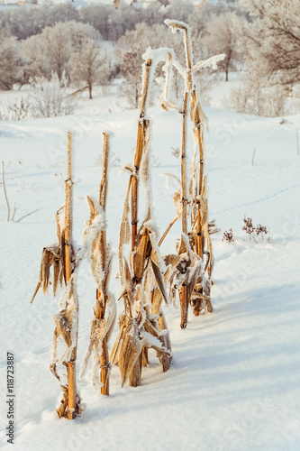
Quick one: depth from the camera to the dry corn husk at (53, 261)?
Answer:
About 90.5 inches
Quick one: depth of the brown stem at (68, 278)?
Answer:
About 89.9 inches
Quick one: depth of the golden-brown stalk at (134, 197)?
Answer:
About 93.6 inches
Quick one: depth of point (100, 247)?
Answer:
About 90.8 inches
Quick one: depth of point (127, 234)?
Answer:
About 94.5 inches
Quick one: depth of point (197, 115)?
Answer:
About 116.1 inches
